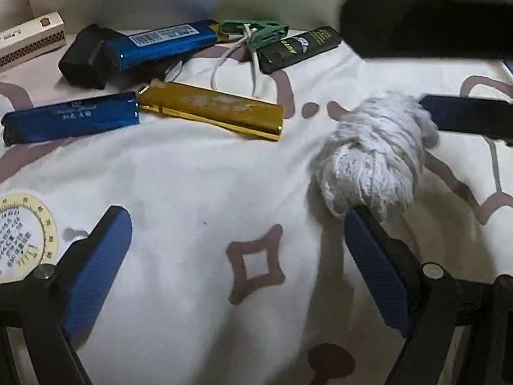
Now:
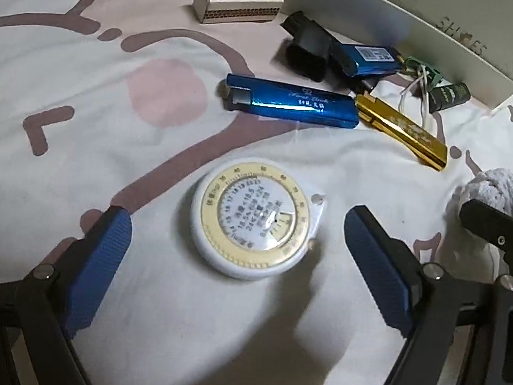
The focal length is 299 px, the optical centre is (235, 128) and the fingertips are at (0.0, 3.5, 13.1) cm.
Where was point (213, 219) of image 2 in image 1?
out of view
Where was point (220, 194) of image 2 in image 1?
out of view
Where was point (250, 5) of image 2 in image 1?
[29, 41]
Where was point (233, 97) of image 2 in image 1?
[6, 134]
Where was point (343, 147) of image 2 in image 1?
[113, 150]
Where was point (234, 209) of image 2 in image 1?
out of view
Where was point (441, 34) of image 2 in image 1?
out of view
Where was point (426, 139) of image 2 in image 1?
[242, 107]
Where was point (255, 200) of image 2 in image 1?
[9, 230]
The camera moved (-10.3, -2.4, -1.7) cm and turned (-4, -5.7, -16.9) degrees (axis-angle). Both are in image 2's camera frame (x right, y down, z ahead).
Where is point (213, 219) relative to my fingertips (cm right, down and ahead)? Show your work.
In image 1: out of view, so can't triangulate
Depth ~ 11.2 cm
Right of the camera = (x - centre x) * depth / focal length = (213 - 235) * 11.2 / 299 = -0.8 cm
Down from the camera = (y - centre y) * depth / focal length = (219 - 128) * 11.2 / 299 = 3.4 cm
Offset = (right, down, depth) - fingertips = (-0.8, 3.4, 11.2) - (0.0, 3.5, 13.1) = (-0.8, -0.1, -1.9) cm
If I closed now, would that point be between the fingertips? yes
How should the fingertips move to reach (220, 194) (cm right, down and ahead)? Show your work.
In image 1: out of view, so can't triangulate
Depth ~ 11.8 cm
Right of the camera = (x - centre x) * depth / focal length = (220 - 235) * 11.8 / 299 = -0.6 cm
Down from the camera = (y - centre y) * depth / focal length = (194 - 128) * 11.8 / 299 = 2.6 cm
Offset = (right, down, depth) - fingertips = (-0.6, 2.6, 11.8) - (0.0, 3.5, 13.1) = (-0.6, -0.9, -1.3) cm
If I closed now, would that point be between the fingertips? maybe
